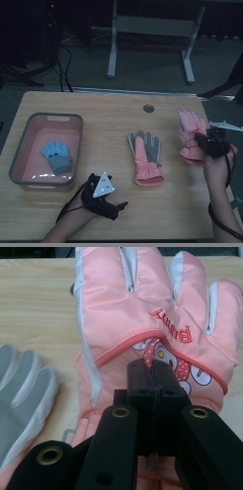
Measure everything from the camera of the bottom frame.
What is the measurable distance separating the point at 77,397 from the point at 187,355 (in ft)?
0.487

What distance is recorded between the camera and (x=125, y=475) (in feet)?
0.159

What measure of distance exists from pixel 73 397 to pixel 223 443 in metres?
0.201

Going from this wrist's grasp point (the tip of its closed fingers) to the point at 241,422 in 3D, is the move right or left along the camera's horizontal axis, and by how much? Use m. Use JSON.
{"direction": "right", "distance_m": 0.103}

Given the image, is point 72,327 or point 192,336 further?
point 72,327

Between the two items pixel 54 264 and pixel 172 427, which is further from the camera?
pixel 54 264

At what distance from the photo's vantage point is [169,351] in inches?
4.94

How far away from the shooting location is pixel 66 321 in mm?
309

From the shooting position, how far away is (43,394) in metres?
0.219

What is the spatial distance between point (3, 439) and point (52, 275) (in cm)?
28.6

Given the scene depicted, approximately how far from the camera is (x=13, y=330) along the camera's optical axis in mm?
311

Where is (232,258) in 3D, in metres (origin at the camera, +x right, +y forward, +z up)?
(0.178, 0.347, 0.176)

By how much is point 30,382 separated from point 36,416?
0.134 feet

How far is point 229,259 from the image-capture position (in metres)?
0.347

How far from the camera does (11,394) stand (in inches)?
8.74

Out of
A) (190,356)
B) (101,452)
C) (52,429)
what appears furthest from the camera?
(52,429)

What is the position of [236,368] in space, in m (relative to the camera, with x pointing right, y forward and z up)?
(0.126, 0.238, -0.001)

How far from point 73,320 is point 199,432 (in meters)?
0.276

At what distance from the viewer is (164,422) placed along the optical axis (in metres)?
0.079

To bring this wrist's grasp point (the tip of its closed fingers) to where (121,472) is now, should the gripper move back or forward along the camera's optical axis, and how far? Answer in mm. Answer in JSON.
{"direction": "back", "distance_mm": 63}

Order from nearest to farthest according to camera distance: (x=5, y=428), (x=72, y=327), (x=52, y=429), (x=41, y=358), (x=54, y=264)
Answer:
(x=5, y=428) → (x=52, y=429) → (x=41, y=358) → (x=72, y=327) → (x=54, y=264)

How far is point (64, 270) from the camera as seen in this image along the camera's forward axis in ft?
1.247

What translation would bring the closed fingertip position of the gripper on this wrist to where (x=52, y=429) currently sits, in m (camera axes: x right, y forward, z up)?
(-0.081, 0.111, -0.055)

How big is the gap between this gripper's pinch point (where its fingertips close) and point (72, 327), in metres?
0.213

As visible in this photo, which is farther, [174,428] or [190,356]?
[190,356]

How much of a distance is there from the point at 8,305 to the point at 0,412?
206 millimetres

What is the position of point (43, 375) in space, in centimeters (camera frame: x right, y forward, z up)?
(-8.0, 23.0, -0.7)
